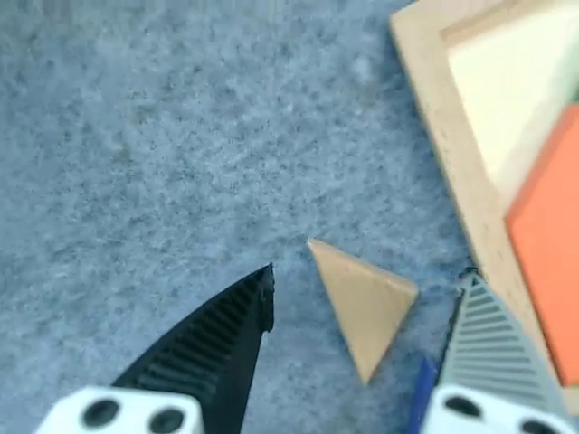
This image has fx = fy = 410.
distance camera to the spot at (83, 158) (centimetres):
13.3
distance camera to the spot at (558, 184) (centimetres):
10.4
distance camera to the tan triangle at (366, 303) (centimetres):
12.4
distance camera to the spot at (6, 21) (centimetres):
12.9
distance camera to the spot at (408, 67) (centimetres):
10.6
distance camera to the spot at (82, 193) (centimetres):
13.5
